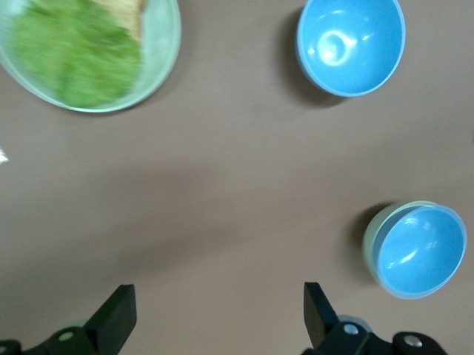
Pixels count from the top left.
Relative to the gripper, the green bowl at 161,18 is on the left.
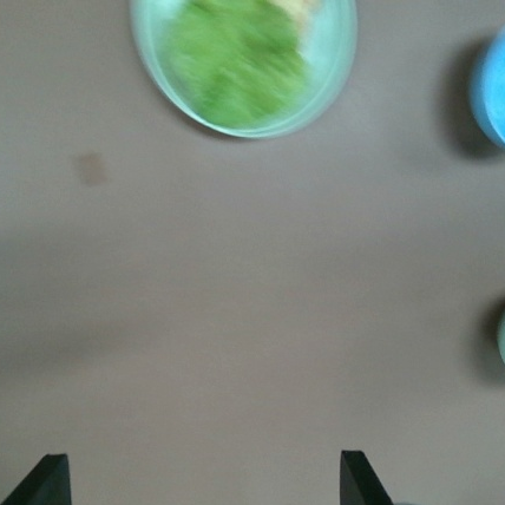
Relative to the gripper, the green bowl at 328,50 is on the right.
